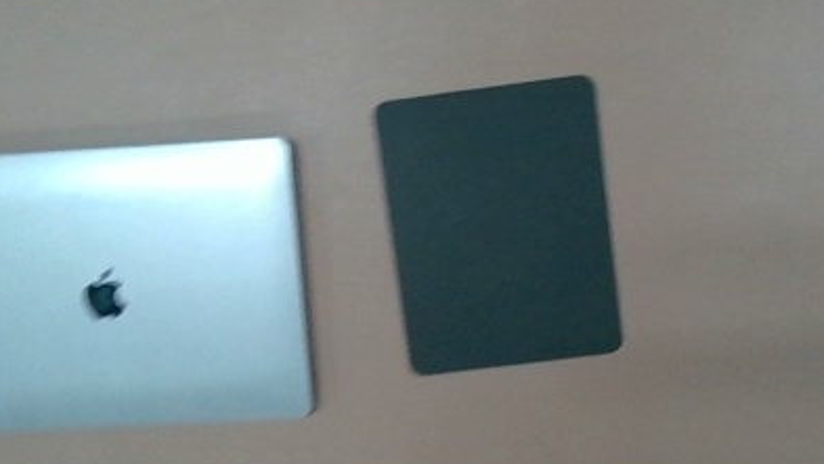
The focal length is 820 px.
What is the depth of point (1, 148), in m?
0.606
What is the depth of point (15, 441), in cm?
63.7
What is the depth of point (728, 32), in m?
0.590
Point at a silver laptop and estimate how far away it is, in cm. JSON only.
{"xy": [91, 288], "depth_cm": 61.3}
